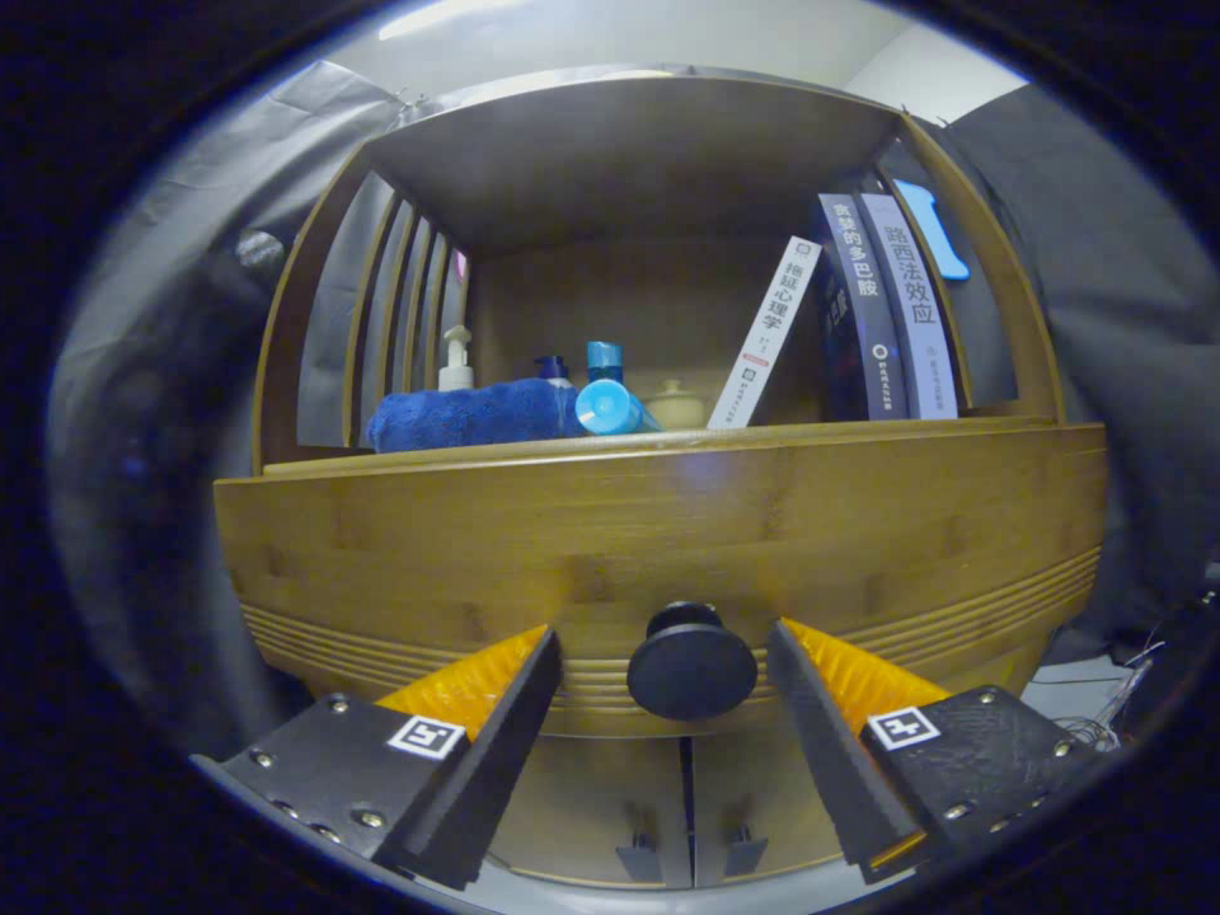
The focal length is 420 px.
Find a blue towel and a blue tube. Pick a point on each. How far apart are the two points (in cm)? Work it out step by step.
Blue towel: pixel (517, 411), depth ≈ 30.9 cm
Blue tube: pixel (613, 414), depth ≈ 23.3 cm
Offset in the image plane ≈ 8.7 cm
Depth offset = 30.9 − 23.3 = 7.6 cm
Total distance = √(offset in the image plane² + depth offset²) = √(8.7² + 7.6²) = 11.6 cm
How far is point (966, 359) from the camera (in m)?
0.30
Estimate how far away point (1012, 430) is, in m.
0.17
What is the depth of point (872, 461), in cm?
16.6
